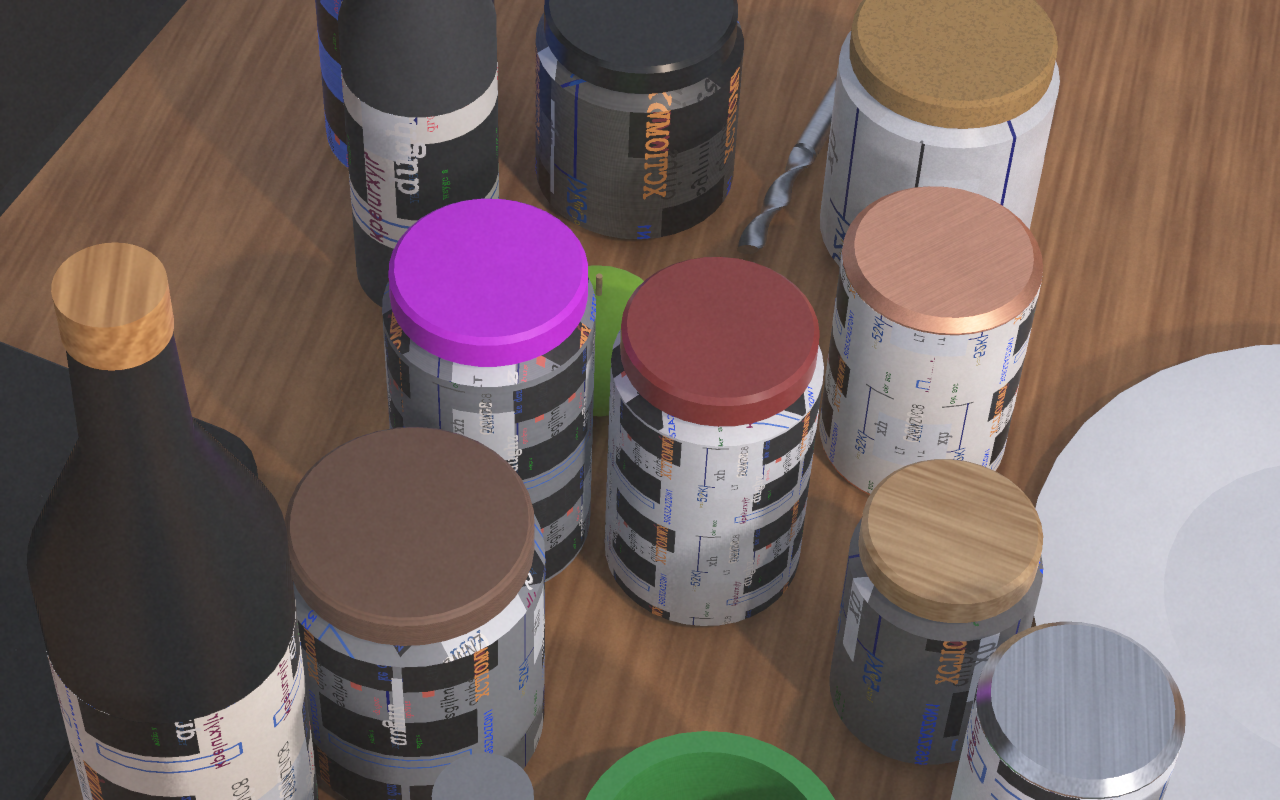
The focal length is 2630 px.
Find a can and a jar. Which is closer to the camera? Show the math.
Can: at (927, 333), depth ≈ 94.7 cm
Jar: at (637, 112), depth ≈ 105.2 cm
Depths: 94.7 < 105.2
Answer: can
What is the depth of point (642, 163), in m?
1.074
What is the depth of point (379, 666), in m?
0.854
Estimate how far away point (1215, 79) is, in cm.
119.1
